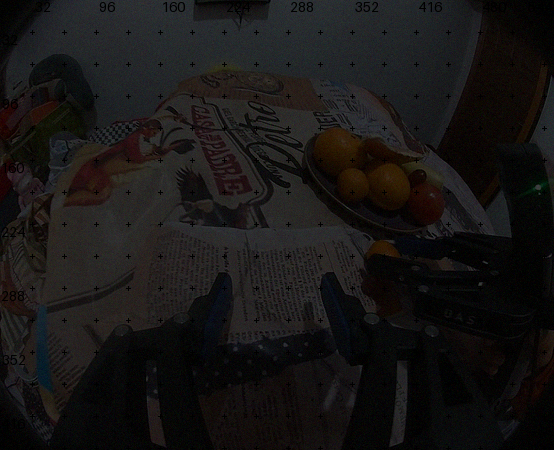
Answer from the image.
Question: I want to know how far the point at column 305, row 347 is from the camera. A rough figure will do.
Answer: 13 cm

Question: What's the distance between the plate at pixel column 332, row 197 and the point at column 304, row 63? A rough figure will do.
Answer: 128 cm

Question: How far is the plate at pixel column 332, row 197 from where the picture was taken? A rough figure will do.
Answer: 21 cm

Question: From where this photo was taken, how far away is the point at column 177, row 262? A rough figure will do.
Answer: 16 cm

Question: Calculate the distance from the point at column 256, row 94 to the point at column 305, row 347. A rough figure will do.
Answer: 48 cm

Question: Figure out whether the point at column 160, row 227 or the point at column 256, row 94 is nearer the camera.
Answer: the point at column 160, row 227

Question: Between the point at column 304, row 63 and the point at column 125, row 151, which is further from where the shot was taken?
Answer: the point at column 304, row 63

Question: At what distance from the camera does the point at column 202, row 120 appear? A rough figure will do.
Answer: 32 cm

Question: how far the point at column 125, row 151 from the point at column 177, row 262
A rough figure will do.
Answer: 17 cm

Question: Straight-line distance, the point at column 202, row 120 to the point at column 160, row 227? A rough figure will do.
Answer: 23 cm

